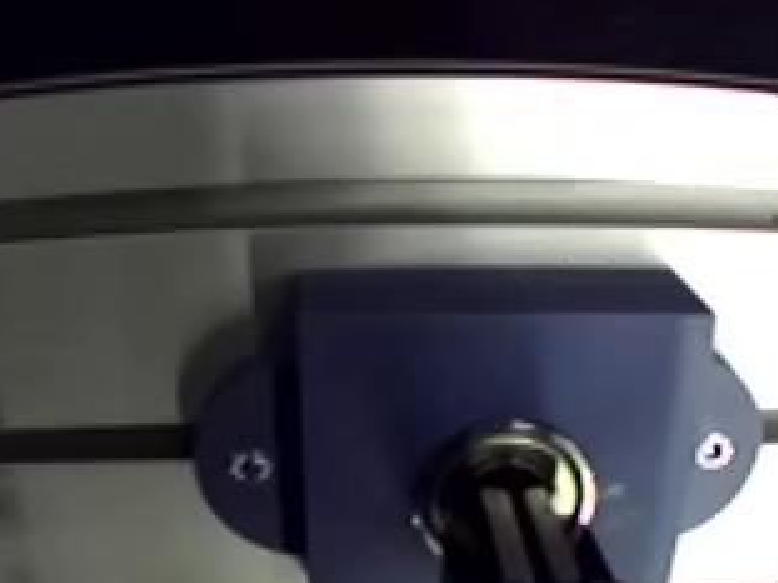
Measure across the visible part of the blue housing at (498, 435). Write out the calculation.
Real size ≈ 11.9 cm
Edges: (194, 460), (762, 414)
Apparent size = √((762 - 194)² + (460 - 414)²) = 570 px
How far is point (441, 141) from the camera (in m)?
0.170
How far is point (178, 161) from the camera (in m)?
0.170
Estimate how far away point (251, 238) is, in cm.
17.9
